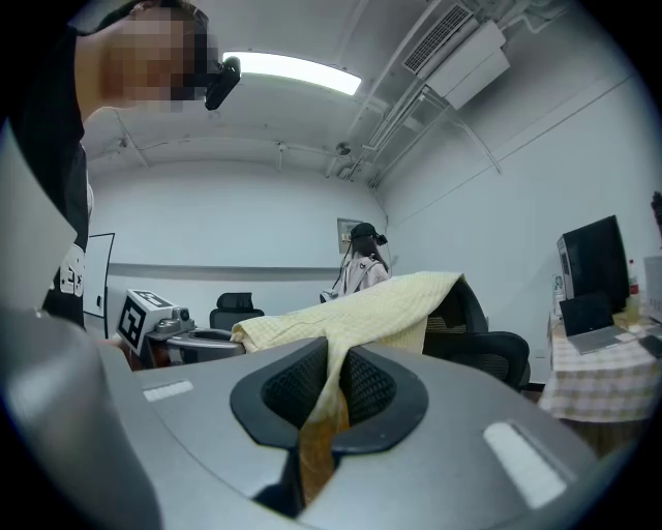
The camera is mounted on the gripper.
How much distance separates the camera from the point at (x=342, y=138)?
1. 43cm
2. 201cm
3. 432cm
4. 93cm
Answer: 2.
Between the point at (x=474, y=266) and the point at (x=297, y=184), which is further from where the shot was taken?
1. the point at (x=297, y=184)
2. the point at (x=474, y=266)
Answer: 1.
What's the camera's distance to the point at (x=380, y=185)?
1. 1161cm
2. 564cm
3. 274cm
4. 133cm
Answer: 3.
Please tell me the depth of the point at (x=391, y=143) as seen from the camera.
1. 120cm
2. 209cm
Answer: 2.
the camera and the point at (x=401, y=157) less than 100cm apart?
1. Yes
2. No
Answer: 2.
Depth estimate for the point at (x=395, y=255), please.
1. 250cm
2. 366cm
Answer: 1.
